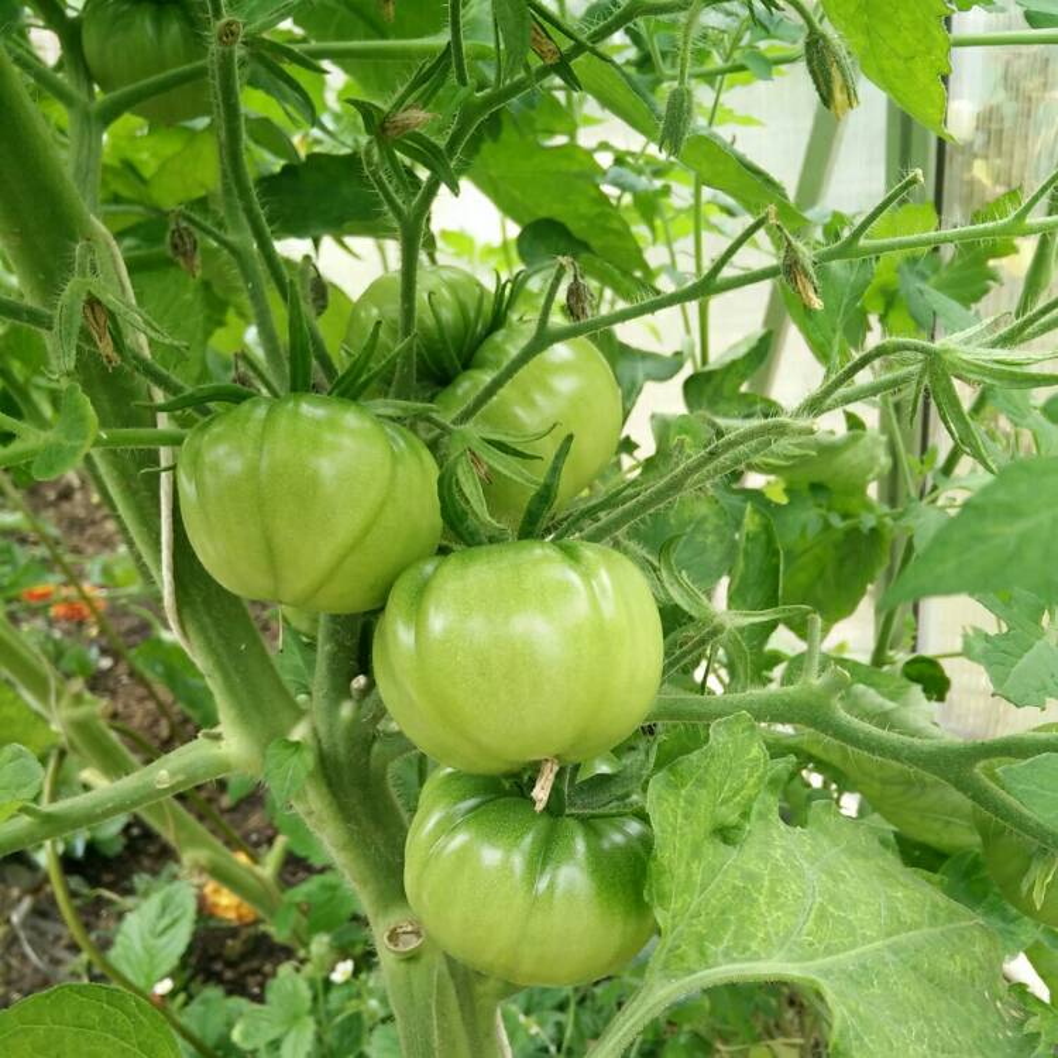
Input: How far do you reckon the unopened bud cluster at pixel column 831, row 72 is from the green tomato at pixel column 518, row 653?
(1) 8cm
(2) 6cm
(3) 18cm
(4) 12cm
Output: (3) 18cm
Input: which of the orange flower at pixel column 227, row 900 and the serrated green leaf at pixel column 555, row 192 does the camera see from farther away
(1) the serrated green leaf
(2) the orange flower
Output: (2) the orange flower
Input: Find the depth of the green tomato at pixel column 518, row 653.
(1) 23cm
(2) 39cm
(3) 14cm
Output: (2) 39cm
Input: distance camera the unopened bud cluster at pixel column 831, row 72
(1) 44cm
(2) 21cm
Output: (1) 44cm
